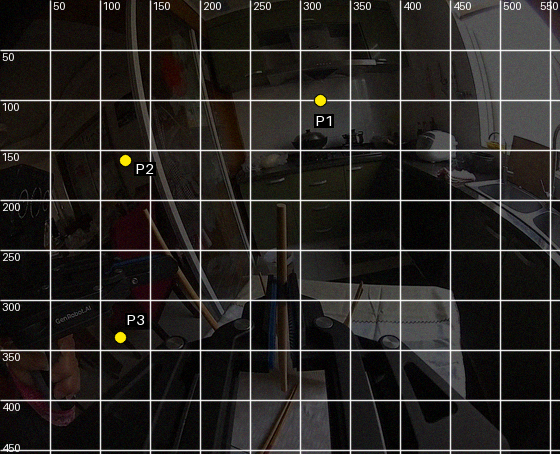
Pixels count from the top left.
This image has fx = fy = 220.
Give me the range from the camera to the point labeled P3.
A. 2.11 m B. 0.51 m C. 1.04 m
C
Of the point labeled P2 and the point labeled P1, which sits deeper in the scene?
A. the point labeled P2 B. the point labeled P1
A
